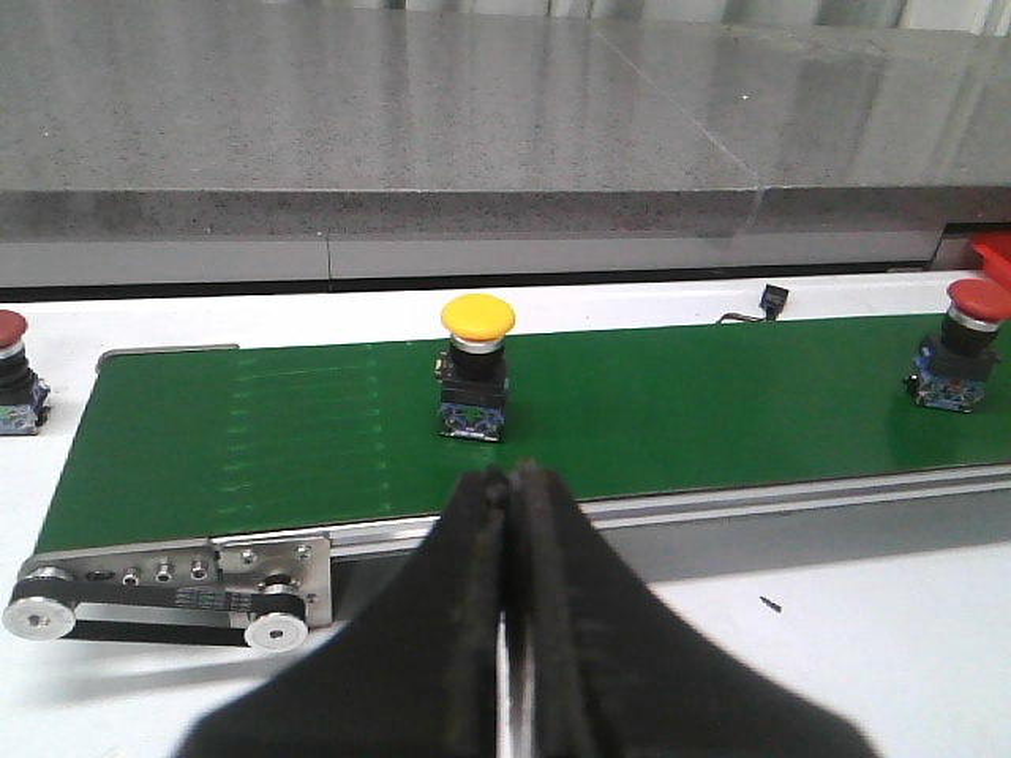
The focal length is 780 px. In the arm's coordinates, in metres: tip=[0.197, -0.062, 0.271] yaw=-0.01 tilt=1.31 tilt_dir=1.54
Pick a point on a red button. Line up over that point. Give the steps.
Red button: pixel (981, 299)
Where the gripper would land: below the image
Offset right in the image ≈ 0.293 m
Offset up in the image ≈ 0.311 m
Image right, in the arm's axes = (cos(yaw), sin(yaw)) = (cos(-0.01), sin(-0.01)) = (1.000, -0.010)
Image up, in the arm's axes = (-sin(yaw), cos(yaw)) = (0.010, 1.000)
Move = offset right × image right + offset up × image up = 0.293 × (1.000, -0.010) + 0.311 × (0.010, 1.000) = (0.296, 0.308) m
Target = tip + move = (0.197, -0.062) + (0.296, 0.308) = (0.493, 0.246) m
Distance to move = √(0.296² + 0.308²) = 0.427 m
Lined up already (within 0.02 m)? 0.427 ≥ 0.02, so no
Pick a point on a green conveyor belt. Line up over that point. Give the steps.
Green conveyor belt: pixel (286, 438)
Where the gripper would land: below the image
Offset right in the image ≈ -0.094 m
Offset up in the image ≈ 0.236 m
Image right, in the arm's axes = (cos(yaw), sin(yaw)) = (cos(-0.01), sin(-0.01)) = (1.000, -0.010)
Image up, in the arm's axes = (-sin(yaw), cos(yaw)) = (0.010, 1.000)
Move = offset right × image right + offset up × image up = -0.094 × (1.000, -0.010) + 0.236 × (0.010, 1.000) = (-0.092, 0.237) m
Target = tip + move = (0.197, -0.062) + (-0.092, 0.237) = (0.105, 0.175) m
Distance to move = √((-0.092)² + 0.237²) = 0.254 m
Lined up already (within 0.02 m)? 0.254 ≥ 0.02, so no
